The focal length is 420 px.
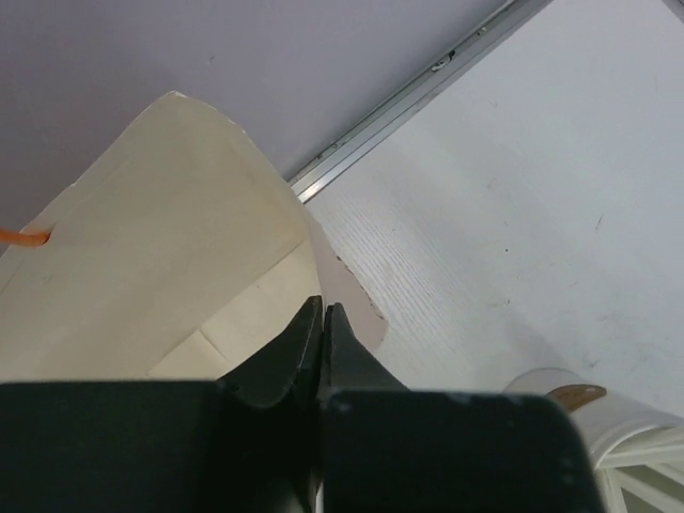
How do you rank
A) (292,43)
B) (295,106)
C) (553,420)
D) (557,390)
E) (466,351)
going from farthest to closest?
(466,351) > (557,390) > (295,106) > (292,43) > (553,420)

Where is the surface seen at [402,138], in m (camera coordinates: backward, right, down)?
(-0.411, 0.061, -0.120)

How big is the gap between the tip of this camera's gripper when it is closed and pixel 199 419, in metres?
0.12

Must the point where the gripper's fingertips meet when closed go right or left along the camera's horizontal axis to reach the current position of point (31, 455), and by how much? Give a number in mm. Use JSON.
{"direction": "left", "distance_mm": 17}

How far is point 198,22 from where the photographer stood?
0.577 ft

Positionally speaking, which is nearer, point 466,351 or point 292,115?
point 292,115

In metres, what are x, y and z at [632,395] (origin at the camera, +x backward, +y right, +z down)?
(-0.387, 0.273, 0.125)

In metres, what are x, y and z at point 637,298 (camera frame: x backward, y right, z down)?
(-0.393, 0.282, 0.035)

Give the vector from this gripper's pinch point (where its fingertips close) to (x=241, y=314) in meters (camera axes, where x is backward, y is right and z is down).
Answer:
(-0.205, -0.078, 0.028)

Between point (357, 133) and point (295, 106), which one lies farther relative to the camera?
point (357, 133)

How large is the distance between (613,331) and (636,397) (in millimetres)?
63

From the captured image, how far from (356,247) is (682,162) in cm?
32.5

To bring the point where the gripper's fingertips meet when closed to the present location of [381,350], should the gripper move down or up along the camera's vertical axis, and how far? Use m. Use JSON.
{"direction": "down", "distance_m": 0.066}

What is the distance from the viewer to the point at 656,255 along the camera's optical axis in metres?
0.40

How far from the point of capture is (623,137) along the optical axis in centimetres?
40.4

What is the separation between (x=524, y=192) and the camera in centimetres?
40.3

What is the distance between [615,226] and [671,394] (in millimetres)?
165

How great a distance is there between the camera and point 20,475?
2.9 cm

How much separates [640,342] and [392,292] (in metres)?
0.24

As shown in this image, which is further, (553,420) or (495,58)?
(495,58)

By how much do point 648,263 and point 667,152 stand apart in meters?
0.11

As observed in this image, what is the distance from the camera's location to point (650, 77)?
40.8cm

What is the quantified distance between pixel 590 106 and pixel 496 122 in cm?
9.4

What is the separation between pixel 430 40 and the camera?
372mm

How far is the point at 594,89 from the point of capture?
0.41 meters

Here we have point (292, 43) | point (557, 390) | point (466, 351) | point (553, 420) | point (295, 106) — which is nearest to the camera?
point (553, 420)

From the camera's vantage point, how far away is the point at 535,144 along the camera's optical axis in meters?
0.41
